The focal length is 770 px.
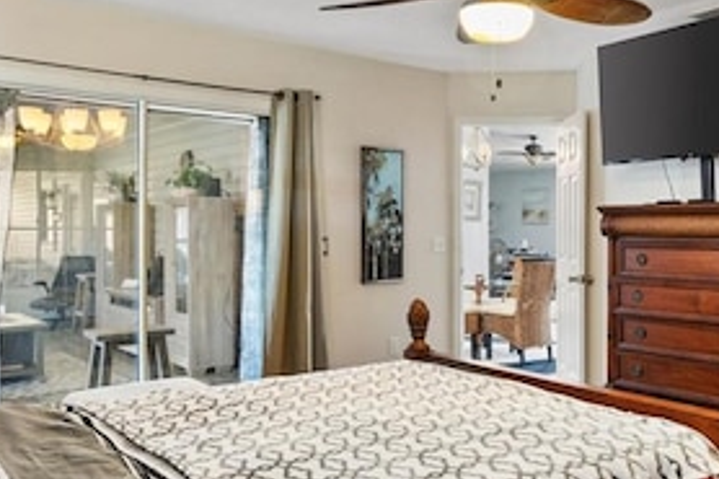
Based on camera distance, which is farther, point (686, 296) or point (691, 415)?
point (686, 296)

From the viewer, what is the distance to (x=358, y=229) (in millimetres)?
5348

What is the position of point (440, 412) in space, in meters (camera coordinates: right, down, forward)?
(0.25, 0.51, 2.25)

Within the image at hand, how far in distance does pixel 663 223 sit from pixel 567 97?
68.8 inches

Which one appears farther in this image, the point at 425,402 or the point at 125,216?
the point at 125,216

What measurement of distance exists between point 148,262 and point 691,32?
3309 millimetres

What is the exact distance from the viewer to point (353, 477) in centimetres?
170

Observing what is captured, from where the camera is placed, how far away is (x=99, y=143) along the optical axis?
4620mm

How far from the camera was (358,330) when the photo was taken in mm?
5337

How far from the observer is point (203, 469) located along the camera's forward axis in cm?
181

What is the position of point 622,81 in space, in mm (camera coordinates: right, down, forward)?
(1540, -920, 4317)

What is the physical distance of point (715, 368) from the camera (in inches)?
141

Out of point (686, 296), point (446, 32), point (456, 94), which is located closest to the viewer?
point (686, 296)

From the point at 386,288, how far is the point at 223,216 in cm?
122

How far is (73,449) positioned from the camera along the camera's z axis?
2027 mm

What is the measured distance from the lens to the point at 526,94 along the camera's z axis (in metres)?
5.48

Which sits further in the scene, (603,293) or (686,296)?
(603,293)

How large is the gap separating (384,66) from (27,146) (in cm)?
228

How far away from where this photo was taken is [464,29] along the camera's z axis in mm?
2776

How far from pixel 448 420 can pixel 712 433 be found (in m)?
0.78

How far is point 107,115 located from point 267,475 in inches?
132

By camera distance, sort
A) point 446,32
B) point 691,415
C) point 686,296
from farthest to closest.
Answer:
point 446,32 → point 686,296 → point 691,415

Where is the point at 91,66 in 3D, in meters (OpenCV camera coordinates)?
(-1.40, -0.93, 4.46)
